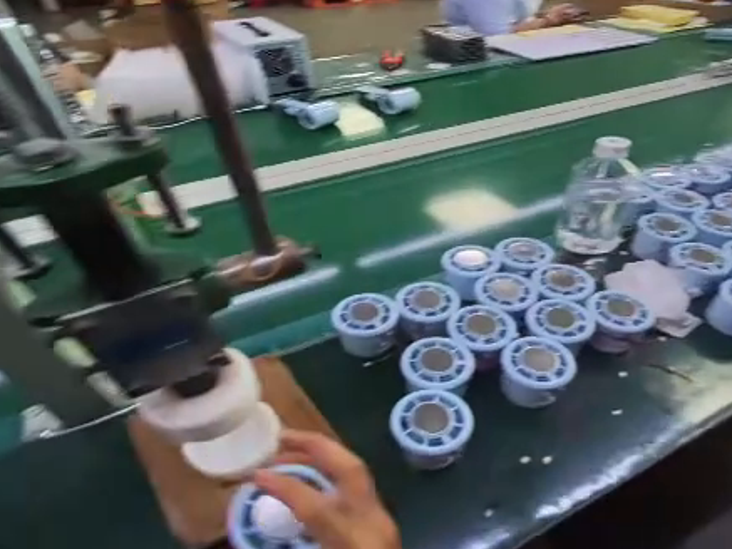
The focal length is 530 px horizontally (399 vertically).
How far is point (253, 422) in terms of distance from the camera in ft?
1.40

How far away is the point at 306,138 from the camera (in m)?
1.05

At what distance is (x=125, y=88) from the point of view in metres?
0.99

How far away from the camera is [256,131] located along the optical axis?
1.04 m

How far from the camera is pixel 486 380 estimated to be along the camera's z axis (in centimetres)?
49.2

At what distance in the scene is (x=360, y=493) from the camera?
0.33 m

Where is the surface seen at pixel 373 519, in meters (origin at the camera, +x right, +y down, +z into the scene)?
(0.007, 0.167, 0.319)

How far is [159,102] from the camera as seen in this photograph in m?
1.01

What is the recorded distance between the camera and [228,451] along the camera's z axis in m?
0.42

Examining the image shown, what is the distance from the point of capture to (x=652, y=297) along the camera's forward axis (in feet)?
1.74

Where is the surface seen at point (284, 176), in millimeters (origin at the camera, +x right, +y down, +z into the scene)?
(-131, -211, 847)

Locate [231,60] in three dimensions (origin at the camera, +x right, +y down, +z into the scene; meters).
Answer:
(-0.252, -0.520, 0.921)
